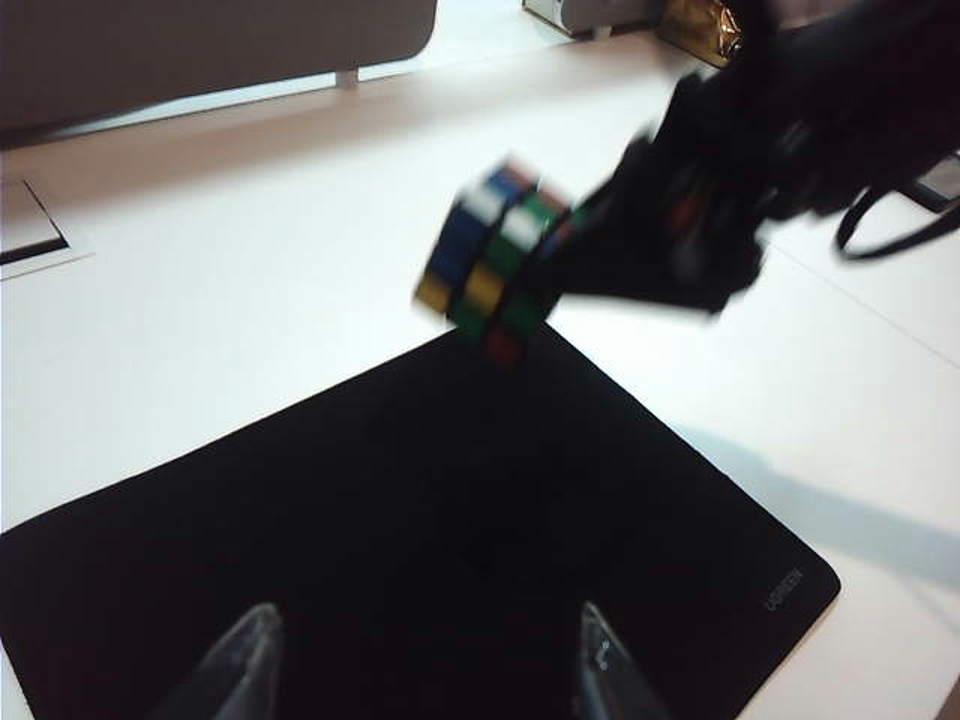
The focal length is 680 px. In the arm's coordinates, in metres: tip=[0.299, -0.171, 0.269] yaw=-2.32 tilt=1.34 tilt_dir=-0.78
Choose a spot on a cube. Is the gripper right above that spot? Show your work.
Cube: pixel (489, 275)
Spot straight below the gripper: below the image
Offset right in the image: about 0.015 m
Offset up in the image: about 0.190 m
Image right, in the arm's axes = (cos(yaw), sin(yaw)) = (cos(-2.32), sin(-2.32)) = (-0.681, -0.732)
Image up, in the arm's axes = (-sin(yaw), cos(yaw)) = (0.732, -0.681)
Move = offset right * image right + offset up * image up = 0.015 * (-0.681, -0.732) + 0.190 * (0.732, -0.681) = (0.129, -0.140) m
New position = tip + move = (0.299, -0.171) + (0.129, -0.140) = (0.428, -0.311) m
Length of the move = sqrt(0.129^2 + (-0.140)^2) = 0.190 m
Lined up (within 0.02 m)? 0.190 >= 0.02, so no
